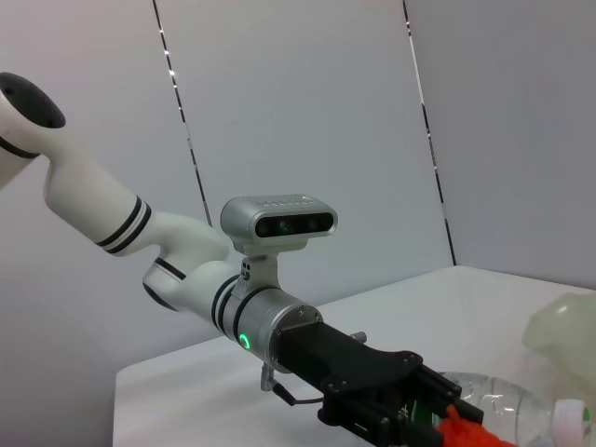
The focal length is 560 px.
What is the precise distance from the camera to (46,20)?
0.803m

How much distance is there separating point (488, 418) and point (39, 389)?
68.7 cm

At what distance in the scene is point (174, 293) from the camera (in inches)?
21.88

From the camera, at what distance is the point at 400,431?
0.347 metres

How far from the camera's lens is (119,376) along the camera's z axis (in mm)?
814

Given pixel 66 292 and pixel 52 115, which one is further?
pixel 66 292

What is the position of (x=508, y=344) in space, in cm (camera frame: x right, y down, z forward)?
(22.1, 12.9, 61.5)

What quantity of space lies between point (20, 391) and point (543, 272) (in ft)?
2.535

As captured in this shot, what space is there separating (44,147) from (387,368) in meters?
0.352

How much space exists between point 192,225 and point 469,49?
511 millimetres

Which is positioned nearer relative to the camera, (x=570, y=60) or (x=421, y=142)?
(x=570, y=60)

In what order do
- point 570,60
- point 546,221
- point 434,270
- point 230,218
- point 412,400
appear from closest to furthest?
point 412,400, point 230,218, point 570,60, point 546,221, point 434,270

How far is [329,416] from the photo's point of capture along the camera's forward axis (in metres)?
0.372

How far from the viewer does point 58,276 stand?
83.3 cm

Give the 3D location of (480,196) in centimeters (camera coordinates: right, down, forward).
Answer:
(27.9, -4.4, 90.1)

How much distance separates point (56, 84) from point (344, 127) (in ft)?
1.445

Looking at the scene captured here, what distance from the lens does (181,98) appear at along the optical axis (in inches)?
33.98

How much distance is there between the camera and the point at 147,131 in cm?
85.3

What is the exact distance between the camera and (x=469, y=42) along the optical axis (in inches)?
32.69

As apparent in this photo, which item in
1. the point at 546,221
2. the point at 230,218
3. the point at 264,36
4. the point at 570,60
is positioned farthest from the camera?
the point at 264,36

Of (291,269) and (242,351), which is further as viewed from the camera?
(291,269)

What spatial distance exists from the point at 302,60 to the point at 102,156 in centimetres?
34.5

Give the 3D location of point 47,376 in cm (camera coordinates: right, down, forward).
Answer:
(-37.8, 22.3, 83.6)
